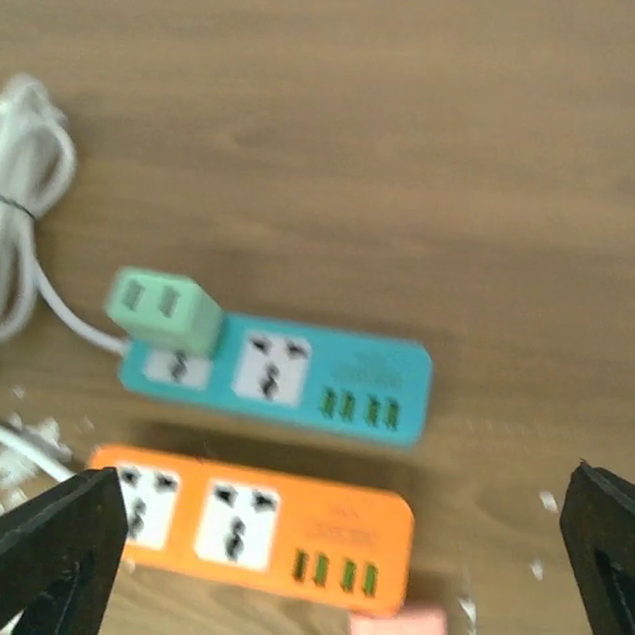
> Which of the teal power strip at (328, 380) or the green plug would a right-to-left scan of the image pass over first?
the teal power strip
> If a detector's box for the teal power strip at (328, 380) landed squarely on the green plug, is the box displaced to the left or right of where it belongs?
left
